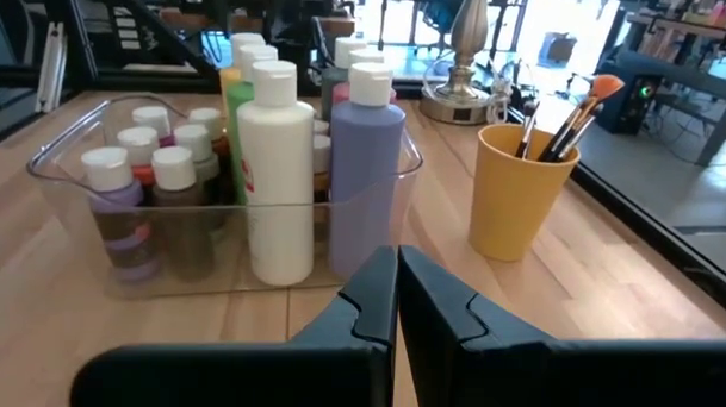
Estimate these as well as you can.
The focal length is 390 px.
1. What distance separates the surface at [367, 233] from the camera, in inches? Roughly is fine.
11 in from the camera.
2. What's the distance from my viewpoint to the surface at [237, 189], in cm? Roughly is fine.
32 cm.
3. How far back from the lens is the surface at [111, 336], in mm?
260 mm or so.
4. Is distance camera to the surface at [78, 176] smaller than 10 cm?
No
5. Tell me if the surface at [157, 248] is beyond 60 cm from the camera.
No
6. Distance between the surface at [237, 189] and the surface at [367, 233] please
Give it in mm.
About 120 mm, straight-line.
